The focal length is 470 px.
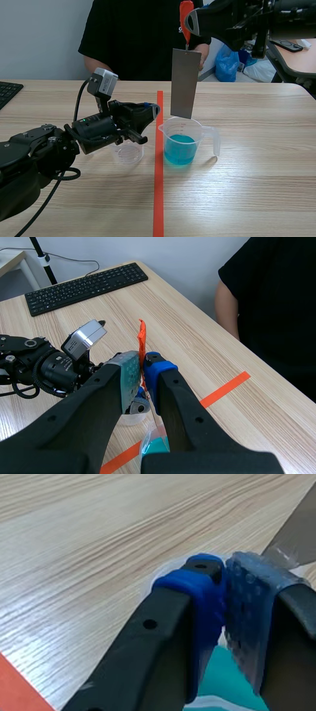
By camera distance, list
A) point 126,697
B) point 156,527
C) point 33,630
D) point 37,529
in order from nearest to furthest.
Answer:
point 126,697, point 33,630, point 37,529, point 156,527

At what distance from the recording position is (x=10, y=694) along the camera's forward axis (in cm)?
24.4

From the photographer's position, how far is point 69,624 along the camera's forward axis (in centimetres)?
28.5

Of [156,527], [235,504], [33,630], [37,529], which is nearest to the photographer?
[33,630]

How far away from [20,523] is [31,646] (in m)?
0.106

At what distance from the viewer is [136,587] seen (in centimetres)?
32.0

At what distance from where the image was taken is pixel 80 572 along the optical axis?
12.46 inches

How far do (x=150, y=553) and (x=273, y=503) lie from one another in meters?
0.166

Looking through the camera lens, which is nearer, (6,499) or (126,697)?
(126,697)

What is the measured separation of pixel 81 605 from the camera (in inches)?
11.70

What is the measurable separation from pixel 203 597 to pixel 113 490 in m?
0.305

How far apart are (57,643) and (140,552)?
0.341 feet

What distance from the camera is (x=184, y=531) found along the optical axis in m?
0.378

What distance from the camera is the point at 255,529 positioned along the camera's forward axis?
1.339ft

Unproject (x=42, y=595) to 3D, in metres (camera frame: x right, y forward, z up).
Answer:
(-0.071, 0.295, -0.002)

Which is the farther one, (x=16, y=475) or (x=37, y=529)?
(x=16, y=475)

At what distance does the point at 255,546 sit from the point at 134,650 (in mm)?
324

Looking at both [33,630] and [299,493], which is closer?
[33,630]

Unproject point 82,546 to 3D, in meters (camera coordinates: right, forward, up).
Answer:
(-0.053, 0.335, 0.033)

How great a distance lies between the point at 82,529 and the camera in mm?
348

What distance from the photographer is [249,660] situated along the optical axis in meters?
0.109

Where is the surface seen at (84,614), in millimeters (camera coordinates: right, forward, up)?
(-45, 293, -13)

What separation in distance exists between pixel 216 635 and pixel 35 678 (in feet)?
0.538
